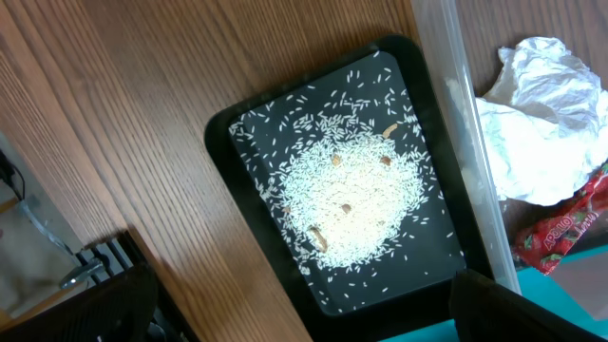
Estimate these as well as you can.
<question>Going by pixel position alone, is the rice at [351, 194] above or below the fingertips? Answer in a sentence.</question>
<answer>In the photo, the rice at [351, 194] is above the fingertips.</answer>
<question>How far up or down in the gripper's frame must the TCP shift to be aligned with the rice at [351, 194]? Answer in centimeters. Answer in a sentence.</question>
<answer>In the gripper frame, the vertical correction needed to align with the rice at [351, 194] is 8.2 centimeters down.</answer>
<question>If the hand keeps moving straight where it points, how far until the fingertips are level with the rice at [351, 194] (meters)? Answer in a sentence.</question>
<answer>Along the tool axis, the rice at [351, 194] sits beyond the tool tip by 0.195 meters.</answer>
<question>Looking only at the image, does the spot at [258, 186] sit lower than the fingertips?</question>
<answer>No.</answer>
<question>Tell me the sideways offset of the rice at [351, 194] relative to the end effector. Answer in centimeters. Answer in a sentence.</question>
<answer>The left/right displacement of the rice at [351, 194] relative to the tool tip is 4.7 centimeters to the right.</answer>
